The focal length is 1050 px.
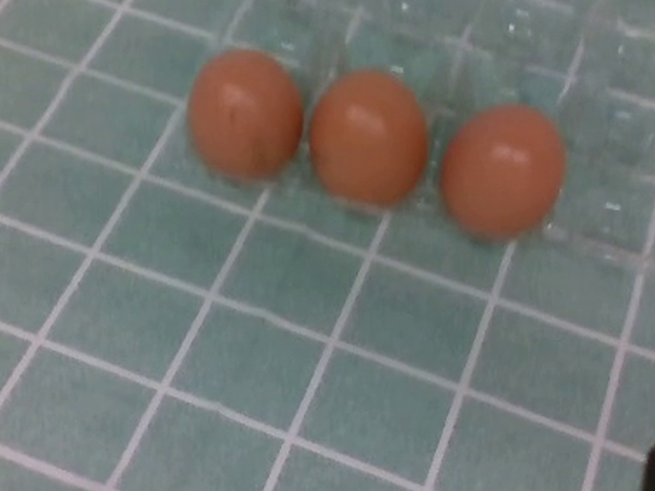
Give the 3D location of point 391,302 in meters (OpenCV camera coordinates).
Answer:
(0.023, 0.021, 0.378)

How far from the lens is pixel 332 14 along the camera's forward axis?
456 millimetres

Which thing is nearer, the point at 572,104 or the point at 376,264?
the point at 376,264

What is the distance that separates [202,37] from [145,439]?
18.2cm

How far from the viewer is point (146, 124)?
416 mm

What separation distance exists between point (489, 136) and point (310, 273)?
0.082 m

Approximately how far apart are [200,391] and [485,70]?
7.37 inches

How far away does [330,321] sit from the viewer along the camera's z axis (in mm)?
372

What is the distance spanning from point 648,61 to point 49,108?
0.250 metres

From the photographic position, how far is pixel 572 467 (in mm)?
349

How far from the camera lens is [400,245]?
1.286 feet

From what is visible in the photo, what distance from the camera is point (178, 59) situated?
1.430ft

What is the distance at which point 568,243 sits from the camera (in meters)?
0.397

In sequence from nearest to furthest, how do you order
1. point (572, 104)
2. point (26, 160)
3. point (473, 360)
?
point (473, 360), point (26, 160), point (572, 104)

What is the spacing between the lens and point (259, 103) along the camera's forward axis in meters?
0.358

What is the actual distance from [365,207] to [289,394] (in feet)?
0.232

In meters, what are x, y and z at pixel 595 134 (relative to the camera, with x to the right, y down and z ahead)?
(0.107, -0.045, 0.427)

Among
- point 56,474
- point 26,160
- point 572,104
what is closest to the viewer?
point 56,474

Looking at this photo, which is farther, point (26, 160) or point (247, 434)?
point (26, 160)

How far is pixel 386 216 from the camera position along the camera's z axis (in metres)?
0.399

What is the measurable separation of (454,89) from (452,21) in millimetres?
39

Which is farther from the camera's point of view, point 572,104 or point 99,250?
point 572,104

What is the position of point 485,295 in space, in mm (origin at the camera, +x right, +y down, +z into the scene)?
(57, 18, 383)
